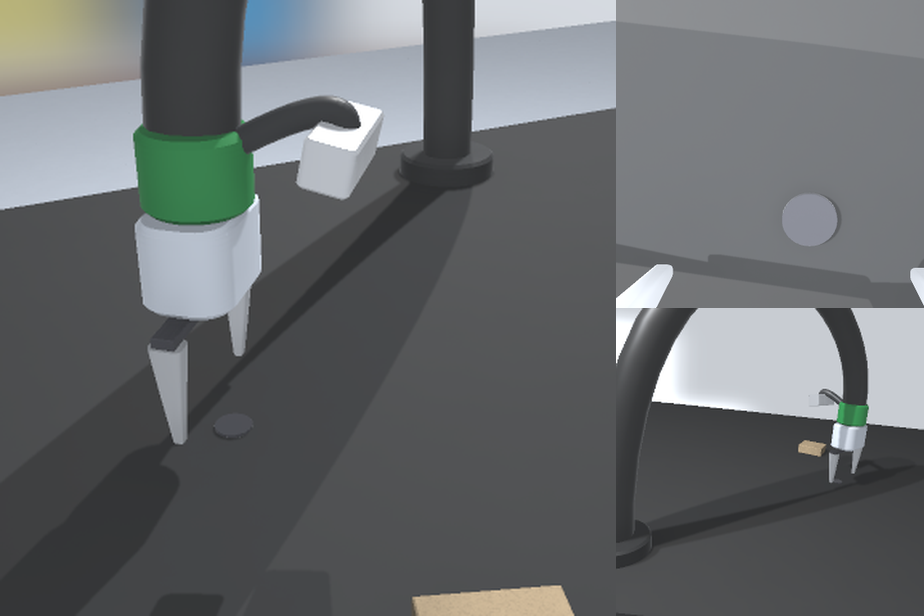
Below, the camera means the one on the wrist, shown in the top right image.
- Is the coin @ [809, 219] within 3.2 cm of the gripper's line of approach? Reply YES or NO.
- YES.
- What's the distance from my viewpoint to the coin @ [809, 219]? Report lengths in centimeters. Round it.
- 16 cm.
